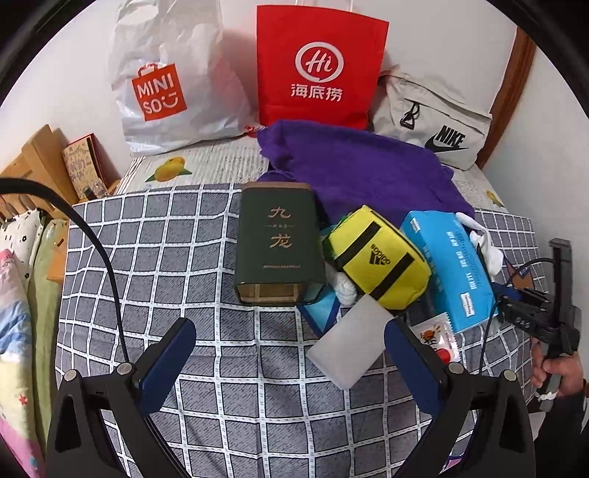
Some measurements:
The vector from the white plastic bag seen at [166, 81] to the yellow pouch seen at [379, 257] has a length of 15 inches.
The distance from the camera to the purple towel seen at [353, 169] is 14 inches.
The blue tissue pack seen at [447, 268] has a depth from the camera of 8 inches.
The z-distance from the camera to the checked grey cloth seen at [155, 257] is 10 inches.
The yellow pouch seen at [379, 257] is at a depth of 8 inches.
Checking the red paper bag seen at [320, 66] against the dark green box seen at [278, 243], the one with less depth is the dark green box.
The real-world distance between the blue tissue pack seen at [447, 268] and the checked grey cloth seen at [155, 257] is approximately 14 inches.
